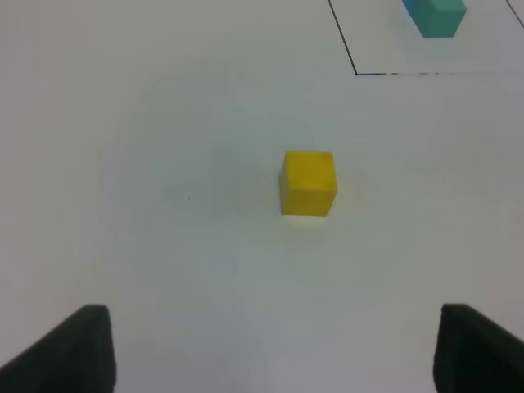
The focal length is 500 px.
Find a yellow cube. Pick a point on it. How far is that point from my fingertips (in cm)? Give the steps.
Where the fingertips would meet: at (280, 320), depth ≈ 12.4 cm
Yellow cube: at (309, 182), depth ≈ 38.7 cm
Ahead = object depth − fingertip depth = 38.7 − 12.4 = 26.3 cm
Right of the fingertips ≈ 3.0 cm
Down from the fingertips ≈ -4.3 cm
Distance = √(ahead² + right² + down²) = √(26.3² + 3.0² + (-4.3)²) = 26.8 cm
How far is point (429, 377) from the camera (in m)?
0.347
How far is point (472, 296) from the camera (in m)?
0.389
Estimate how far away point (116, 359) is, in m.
0.336
